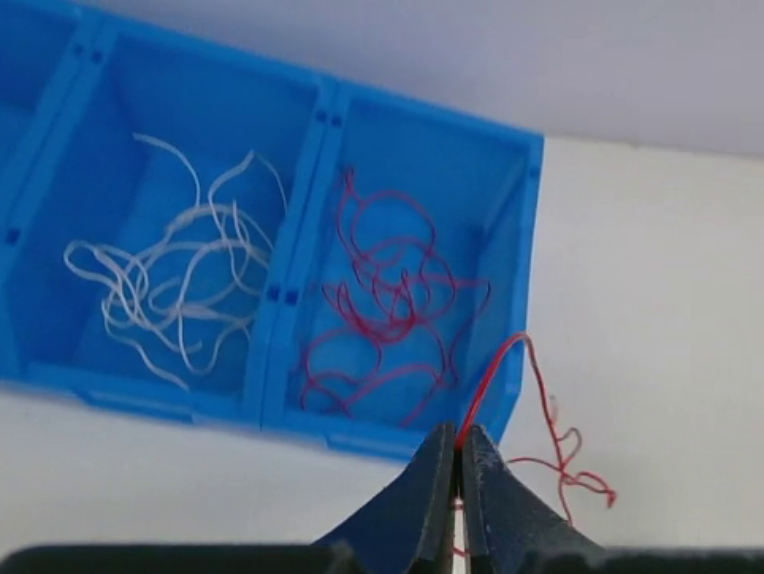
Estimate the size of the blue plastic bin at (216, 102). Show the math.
Physical size ≈ 24.9 cm
Opposite edges: (109, 406), (191, 38)
Size in the image = √((191 - 109)² + (406 - 38)²) = 377 px
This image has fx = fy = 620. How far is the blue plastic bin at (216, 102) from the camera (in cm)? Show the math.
Depth = focal length × physical size / size in the image = 620 × 24.9 / 377 = 40.9 cm
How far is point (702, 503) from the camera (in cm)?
50.8
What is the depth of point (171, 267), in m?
0.463
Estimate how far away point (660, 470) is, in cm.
50.9
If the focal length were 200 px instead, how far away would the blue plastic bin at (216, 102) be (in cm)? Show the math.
Depth = focal length × physical size / size in the image = 200 × 24.9 / 377 = 13.2 cm
